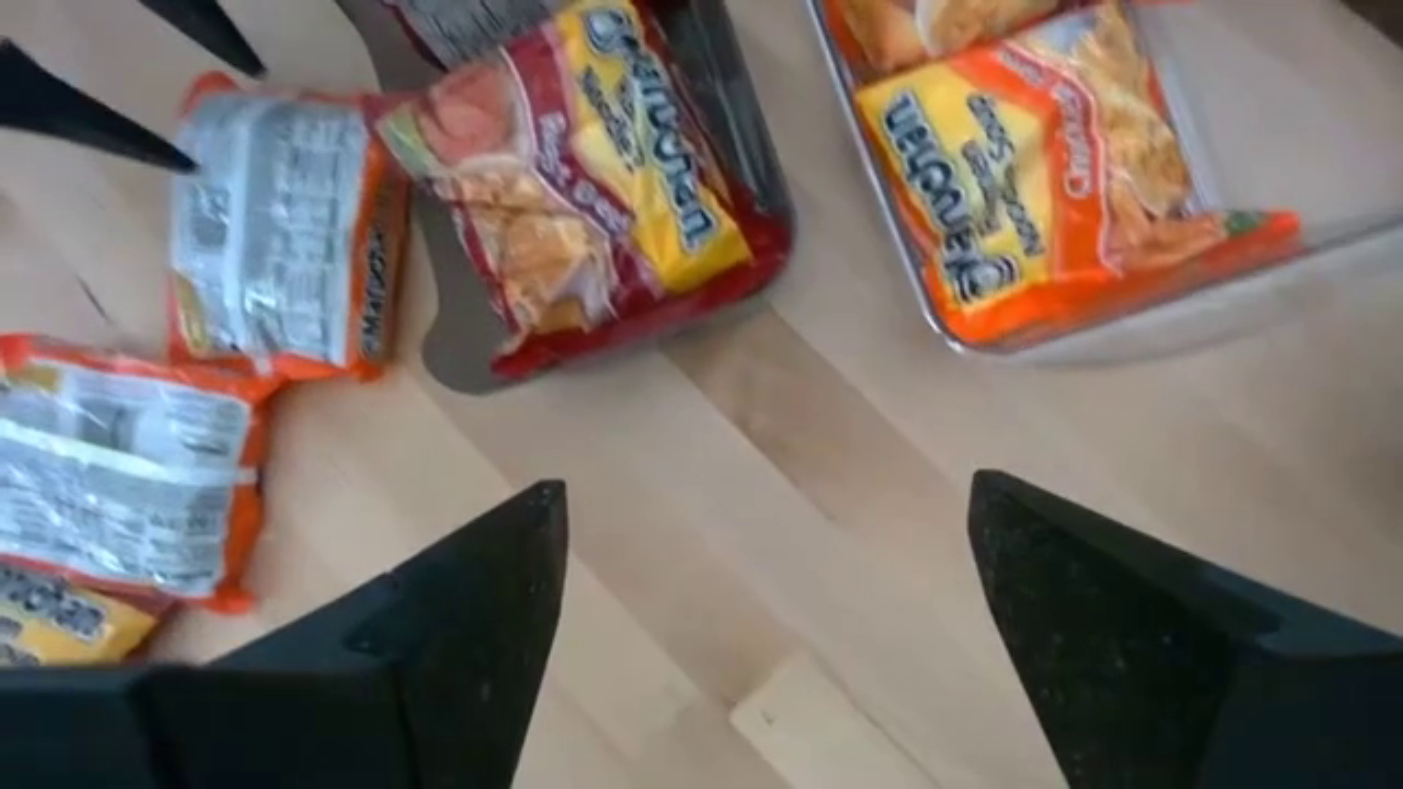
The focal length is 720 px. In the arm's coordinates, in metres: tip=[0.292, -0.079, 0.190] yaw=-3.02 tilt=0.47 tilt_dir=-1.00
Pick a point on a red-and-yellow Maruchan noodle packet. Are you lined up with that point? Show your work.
Red-and-yellow Maruchan noodle packet: pixel (290, 209)
Spot straight below the gripper: (831, 460)
Gap right in the picture: about -0.232 m
Gap up in the picture: about 0.109 m
Picture right, in the arm's axes = (cos(yaw), sin(yaw)) = (cos(-3.02), sin(-3.02)) = (-0.993, -0.121)
Picture up, in the arm's axes = (-sin(yaw), cos(yaw)) = (0.121, -0.993)
Move = gap right * picture right + gap up * picture up = -0.232 * (-0.993, -0.121) + 0.109 * (0.121, -0.993) = (0.244, -0.080) m
New position = tip + move = (0.292, -0.079) + (0.244, -0.080) = (0.536, -0.159) m
Distance to move = sqrt(0.244^2 + (-0.080)^2) = 0.257 m
Lined up (within 0.02 m)? 0.257 >= 0.02, so no
